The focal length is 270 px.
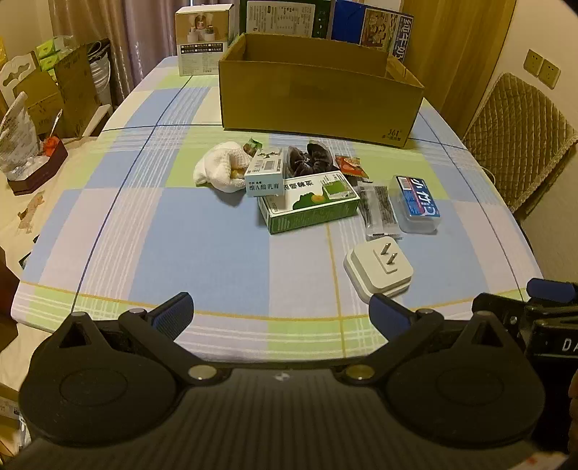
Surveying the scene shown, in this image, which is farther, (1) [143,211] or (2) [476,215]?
(2) [476,215]

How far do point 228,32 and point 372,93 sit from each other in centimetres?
40.4

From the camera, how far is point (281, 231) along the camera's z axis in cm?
31.6

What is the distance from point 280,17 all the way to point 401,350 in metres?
0.649

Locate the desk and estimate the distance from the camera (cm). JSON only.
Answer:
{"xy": [202, 231], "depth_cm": 31.0}

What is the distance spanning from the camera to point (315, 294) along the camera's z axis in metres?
0.271

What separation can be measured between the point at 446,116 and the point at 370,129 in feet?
2.614

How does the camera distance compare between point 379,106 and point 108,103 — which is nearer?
point 379,106

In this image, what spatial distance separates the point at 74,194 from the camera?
1.083 ft

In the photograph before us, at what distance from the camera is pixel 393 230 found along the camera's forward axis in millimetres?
309

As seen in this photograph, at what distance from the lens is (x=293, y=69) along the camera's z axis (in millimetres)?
354

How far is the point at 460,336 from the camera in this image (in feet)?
0.224

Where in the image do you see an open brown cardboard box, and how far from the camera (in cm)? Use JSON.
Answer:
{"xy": [318, 101], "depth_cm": 39.8}

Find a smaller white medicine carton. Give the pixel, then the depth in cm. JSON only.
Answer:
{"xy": [264, 174], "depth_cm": 27.0}

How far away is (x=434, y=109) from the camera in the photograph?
1.982 ft

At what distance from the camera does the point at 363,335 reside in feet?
0.805

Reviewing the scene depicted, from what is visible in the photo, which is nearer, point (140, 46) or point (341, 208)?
point (341, 208)

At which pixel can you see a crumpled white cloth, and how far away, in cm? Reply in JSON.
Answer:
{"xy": [219, 170], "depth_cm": 31.0}

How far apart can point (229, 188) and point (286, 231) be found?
8.6cm

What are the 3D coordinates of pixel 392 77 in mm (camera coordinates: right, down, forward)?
(237, -327, 477)

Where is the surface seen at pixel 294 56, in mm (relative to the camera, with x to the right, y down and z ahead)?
(26, -386, 511)
